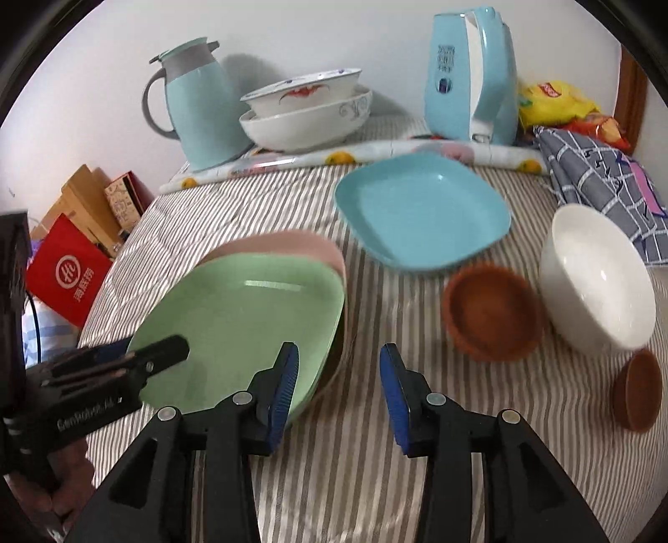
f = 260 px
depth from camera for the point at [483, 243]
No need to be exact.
approximately 19 centimeters

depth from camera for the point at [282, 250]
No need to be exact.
approximately 21 centimeters

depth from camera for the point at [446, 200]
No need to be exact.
approximately 23 centimeters

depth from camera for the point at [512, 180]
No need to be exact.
approximately 24 centimeters

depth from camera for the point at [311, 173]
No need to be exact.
approximately 30 centimeters

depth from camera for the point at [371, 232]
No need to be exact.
approximately 22 centimeters

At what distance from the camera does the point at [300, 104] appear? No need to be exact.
approximately 25 centimeters

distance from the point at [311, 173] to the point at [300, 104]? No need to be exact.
approximately 9 centimeters

